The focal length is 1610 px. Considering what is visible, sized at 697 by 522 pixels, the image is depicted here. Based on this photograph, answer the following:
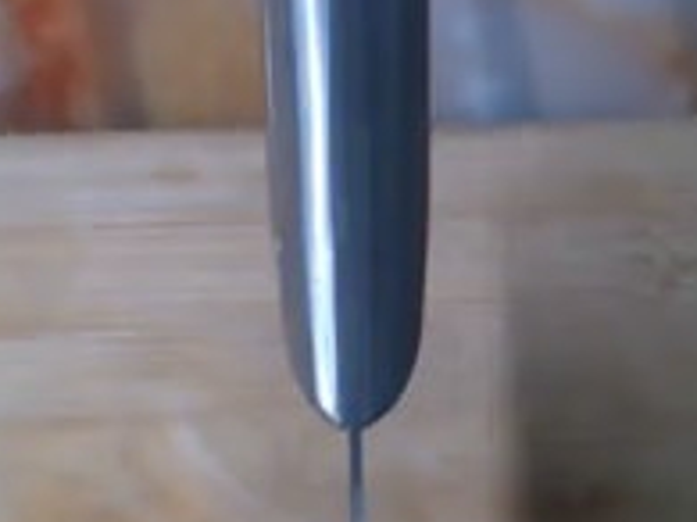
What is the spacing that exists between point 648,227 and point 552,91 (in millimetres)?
38

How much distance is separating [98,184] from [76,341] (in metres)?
0.031

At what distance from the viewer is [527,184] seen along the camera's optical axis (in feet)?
1.026

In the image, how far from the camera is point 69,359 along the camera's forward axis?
0.314 meters

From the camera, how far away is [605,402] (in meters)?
0.310

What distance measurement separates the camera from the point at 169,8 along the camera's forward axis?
1.098ft

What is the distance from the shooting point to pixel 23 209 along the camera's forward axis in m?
0.317

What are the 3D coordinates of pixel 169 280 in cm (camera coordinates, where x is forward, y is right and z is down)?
(31.4, -3.5, 0.4)

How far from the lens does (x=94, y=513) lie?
1.024 ft

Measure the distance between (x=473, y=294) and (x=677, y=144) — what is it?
4.9cm

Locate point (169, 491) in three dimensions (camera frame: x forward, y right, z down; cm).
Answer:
(31.2, -3.4, 4.5)

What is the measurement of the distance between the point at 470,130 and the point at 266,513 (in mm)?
84

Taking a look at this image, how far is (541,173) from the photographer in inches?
12.31

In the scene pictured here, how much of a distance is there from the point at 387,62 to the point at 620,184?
0.167 metres

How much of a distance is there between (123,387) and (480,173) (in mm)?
81

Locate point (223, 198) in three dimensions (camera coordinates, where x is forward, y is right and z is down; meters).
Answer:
(0.315, -0.024, -0.012)

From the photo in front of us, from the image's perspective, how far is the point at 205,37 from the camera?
0.334 metres

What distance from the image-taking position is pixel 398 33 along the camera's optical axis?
153 mm
